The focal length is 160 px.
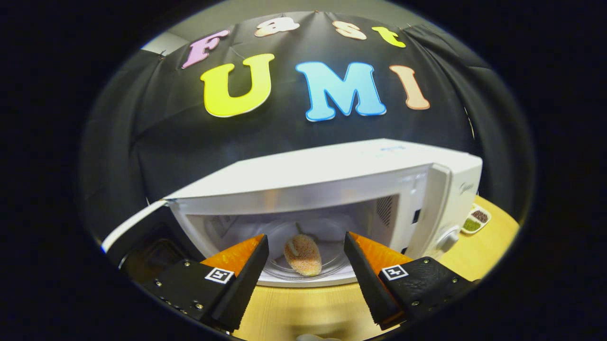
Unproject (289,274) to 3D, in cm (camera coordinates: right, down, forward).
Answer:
(-2.5, 20.3, 21.3)

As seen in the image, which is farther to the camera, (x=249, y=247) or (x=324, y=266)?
(x=324, y=266)

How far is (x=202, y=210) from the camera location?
0.457ft

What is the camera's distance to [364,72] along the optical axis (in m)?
0.489

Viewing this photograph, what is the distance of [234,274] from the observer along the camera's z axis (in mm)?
67

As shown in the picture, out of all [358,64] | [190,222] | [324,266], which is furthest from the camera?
[358,64]

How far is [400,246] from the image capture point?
16.0 centimetres

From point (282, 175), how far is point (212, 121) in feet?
1.787

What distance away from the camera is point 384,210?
0.184 m

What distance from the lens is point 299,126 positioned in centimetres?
53.8

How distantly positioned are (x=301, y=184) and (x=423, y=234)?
169mm

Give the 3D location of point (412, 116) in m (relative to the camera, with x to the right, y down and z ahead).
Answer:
(0.503, -0.303, 0.530)

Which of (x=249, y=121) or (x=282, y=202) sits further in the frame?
(x=249, y=121)

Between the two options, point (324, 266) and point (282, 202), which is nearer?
point (282, 202)

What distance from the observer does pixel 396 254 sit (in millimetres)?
86

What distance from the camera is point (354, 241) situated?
0.120 meters

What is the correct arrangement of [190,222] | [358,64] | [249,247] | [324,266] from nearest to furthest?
[249,247], [190,222], [324,266], [358,64]

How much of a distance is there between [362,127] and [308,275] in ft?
1.895

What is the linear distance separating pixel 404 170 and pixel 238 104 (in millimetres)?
586

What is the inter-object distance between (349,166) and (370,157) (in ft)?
0.151

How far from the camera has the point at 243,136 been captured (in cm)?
53.2

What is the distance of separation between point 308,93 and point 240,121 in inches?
11.31

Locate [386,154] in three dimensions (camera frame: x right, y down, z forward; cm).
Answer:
(11.3, -3.0, 18.7)
